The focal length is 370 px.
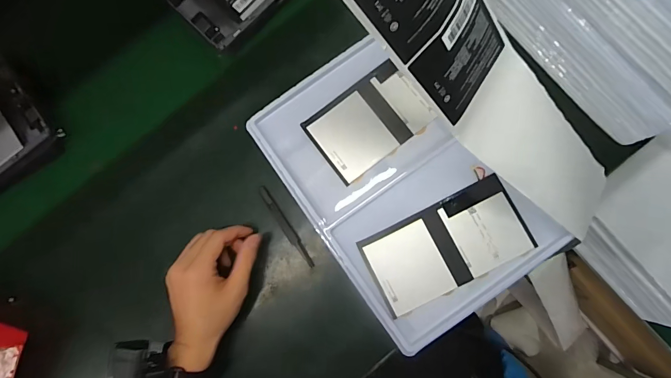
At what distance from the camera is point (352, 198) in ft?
1.37

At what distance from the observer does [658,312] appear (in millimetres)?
545

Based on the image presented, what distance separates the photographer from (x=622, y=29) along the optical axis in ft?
1.11

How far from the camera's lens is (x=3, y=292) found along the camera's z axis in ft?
1.50

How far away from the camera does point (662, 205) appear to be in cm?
51.5

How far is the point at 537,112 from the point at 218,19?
1.250ft

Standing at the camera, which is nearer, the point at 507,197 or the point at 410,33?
the point at 410,33

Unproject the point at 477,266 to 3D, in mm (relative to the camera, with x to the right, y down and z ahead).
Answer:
(155, 85, 401)

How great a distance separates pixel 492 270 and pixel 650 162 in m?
0.33

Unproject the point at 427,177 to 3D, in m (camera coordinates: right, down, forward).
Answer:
(0.103, -0.012, 0.412)

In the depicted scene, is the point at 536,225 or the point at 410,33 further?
the point at 536,225

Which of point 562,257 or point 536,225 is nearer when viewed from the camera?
point 536,225

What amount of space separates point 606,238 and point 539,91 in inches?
13.44

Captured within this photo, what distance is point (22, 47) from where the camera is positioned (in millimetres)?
497

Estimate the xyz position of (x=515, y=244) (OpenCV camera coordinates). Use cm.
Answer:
(19.7, 6.1, 40.2)

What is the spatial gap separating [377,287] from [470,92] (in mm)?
224

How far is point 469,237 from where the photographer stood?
405 mm

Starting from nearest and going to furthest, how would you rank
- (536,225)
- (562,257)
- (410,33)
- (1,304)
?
(410,33), (536,225), (1,304), (562,257)

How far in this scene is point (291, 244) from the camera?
17.19 inches

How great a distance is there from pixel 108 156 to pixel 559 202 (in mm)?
526

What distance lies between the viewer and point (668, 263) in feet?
1.69

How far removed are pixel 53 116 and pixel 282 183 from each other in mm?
325

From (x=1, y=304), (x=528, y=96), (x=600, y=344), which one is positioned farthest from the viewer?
(x=600, y=344)
